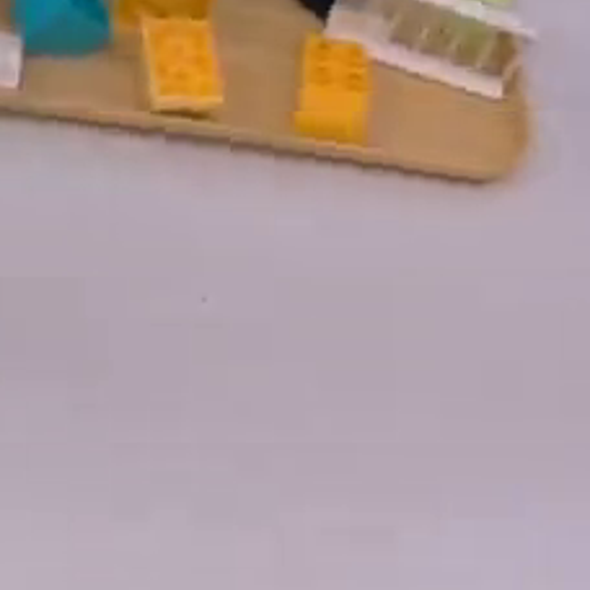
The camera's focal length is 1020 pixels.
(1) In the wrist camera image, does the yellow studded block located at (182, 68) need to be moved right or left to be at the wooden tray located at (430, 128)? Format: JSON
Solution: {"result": "right"}
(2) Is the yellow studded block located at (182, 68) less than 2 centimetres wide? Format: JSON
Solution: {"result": false}
